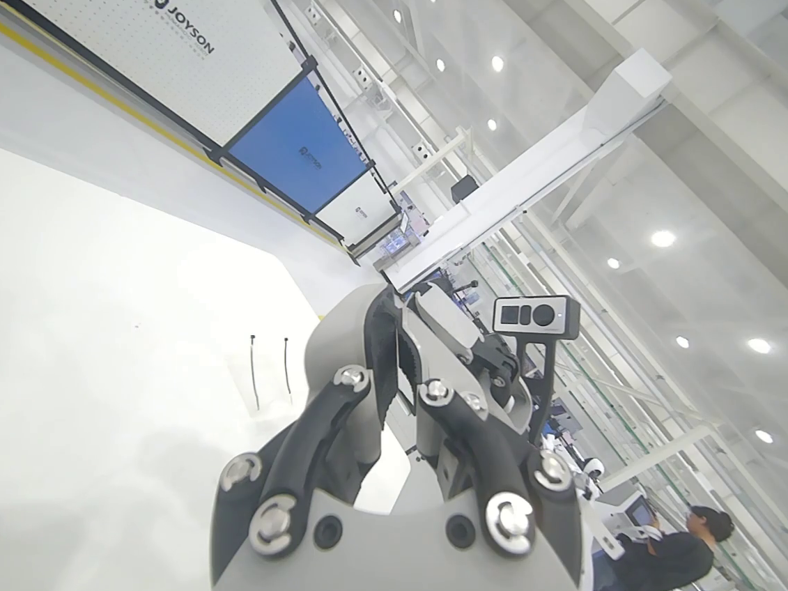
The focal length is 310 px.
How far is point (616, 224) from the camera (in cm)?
348.6
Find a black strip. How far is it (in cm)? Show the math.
Position in the image: (308, 66)
Edges: (230, 148), (314, 58)
Span in pixels = sqrt((314 - 230)**2 + (148 - 58)**2) = 123 px
True span ~ 79.0 cm
Depth = focal length * true span / span in pixels = 310 * 79.0 / 123 = 199.1 cm
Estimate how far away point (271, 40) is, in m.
1.710
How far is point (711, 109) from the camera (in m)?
1.928
